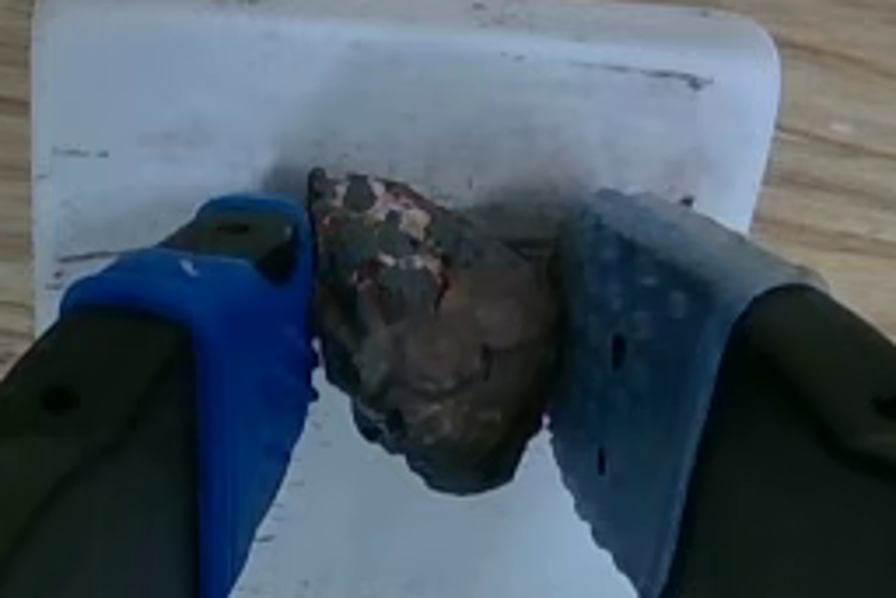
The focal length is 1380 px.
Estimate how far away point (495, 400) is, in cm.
13.0
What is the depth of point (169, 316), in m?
0.112
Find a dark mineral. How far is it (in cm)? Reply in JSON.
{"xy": [439, 326], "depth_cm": 12.8}
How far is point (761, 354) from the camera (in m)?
0.106
